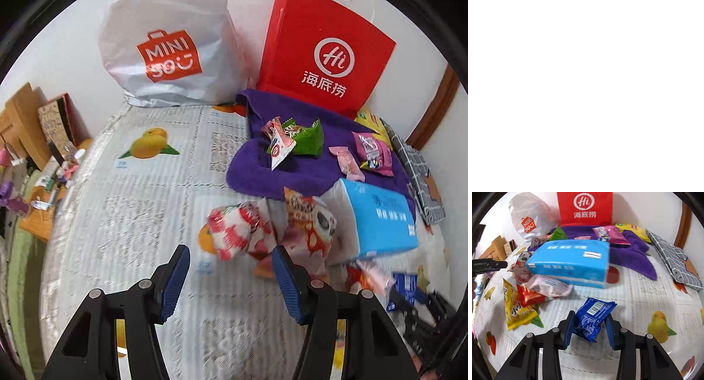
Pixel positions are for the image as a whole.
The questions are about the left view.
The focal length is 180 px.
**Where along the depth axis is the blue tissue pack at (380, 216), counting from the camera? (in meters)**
0.145

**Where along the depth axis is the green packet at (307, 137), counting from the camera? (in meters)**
0.214

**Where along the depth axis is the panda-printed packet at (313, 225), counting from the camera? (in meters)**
0.134

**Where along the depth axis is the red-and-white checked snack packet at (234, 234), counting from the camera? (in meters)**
0.153

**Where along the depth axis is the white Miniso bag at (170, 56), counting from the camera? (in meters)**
0.195

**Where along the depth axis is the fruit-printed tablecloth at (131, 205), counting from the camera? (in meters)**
0.181

